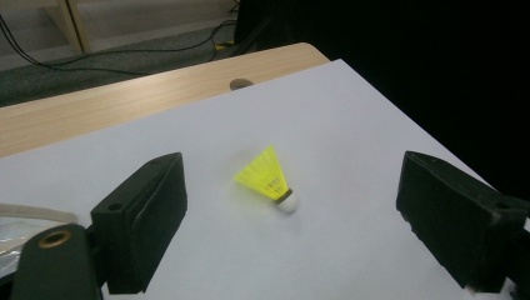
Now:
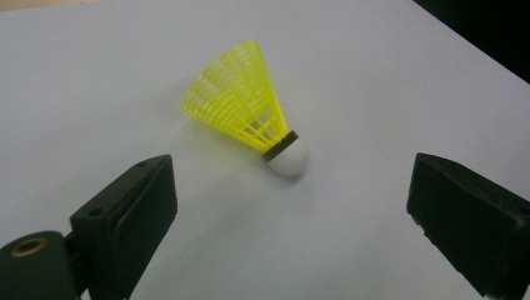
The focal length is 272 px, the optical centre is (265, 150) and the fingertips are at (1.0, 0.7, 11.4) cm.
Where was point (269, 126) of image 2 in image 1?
[278, 187]
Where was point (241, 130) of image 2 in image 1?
[261, 188]
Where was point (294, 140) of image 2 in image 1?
[291, 193]
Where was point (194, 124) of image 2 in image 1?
[237, 185]
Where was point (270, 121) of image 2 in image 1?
[278, 184]
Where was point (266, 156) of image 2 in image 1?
[276, 202]
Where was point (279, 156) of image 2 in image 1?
[283, 202]
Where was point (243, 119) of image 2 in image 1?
[263, 182]
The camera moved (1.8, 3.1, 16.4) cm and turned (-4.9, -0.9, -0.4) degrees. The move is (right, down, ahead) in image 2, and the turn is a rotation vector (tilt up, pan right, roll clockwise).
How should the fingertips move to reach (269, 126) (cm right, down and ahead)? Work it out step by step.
In image 1: (278, 187)
Lens distortion: small
With the camera's turn undone = (278, 187) rotated by (4.9, 0.9, 0.4) degrees = (282, 164)
Parallax in y = 164 - 126 = 38 px
Pixels from centre = 164 - 150 = 14 px
Depth = (focal length * move down - pixels from centre * move ahead) / parallax = (272 * 3.1 - 14 * 16.4) / 38 = (843.2 - 229.6) / 38 = 613.6 / 38 = 16.1 cm
Right of the camera = (x - centre x) * depth / focal length = (269 - 265) * 16.1 / 272 = 0.2 cm
Down from the camera = (y - centre y) * depth / focal length = (126 - 150) * 16.1 / 272 = -1.4 cm
Offset = (right, down, depth) - fingertips = (0.2, -1.4, 16.1) - (1.0, 0.7, 11.4) = (-0.8, -2.1, 4.7) cm
If I closed now, would that point be between the fingertips? no
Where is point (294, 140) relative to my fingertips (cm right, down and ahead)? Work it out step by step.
In image 1: (291, 193)
Lens distortion: small
With the camera's turn undone = (291, 193) rotated by (4.9, 0.9, 0.4) degrees = (295, 170)
Parallax in y = 170 - 140 = 30 px
Pixels from centre = 170 - 150 = 20 px
Depth = (focal length * move down - pixels from centre * move ahead) / parallax = (272 * 3.1 - 20 * 16.4) / 30 = (843.2 - 328) / 30 = 515.2 / 30 = 17.2 cm
Right of the camera = (x - centre x) * depth / focal length = (294 - 265) * 17.2 / 272 = 1.8 cm
Down from the camera = (y - centre y) * depth / focal length = (140 - 150) * 17.2 / 272 = -0.6 cm
Offset = (right, down, depth) - fingertips = (1.8, -0.6, 17.2) - (1.0, 0.7, 11.4) = (0.8, -1.3, 5.8) cm
If I closed now, would that point be between the fingertips? no
